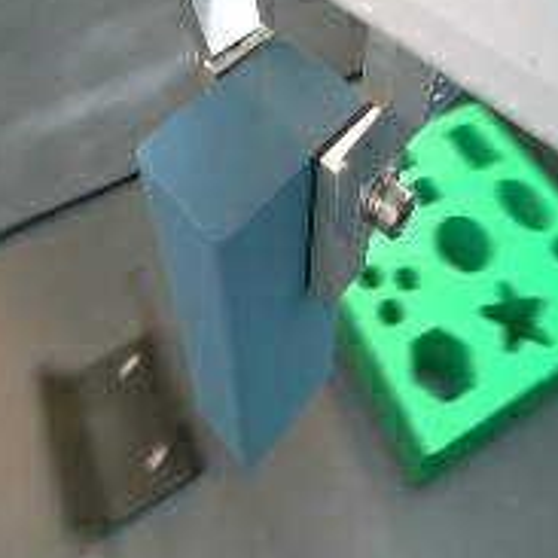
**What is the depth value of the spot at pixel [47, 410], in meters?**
0.377 m

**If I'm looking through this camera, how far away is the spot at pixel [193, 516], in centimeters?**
37.1 cm

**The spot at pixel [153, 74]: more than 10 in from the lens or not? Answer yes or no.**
yes

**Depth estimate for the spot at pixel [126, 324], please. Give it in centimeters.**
46.0 cm

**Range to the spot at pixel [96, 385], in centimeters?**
42.1 cm

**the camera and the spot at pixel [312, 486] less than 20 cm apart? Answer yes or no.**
no

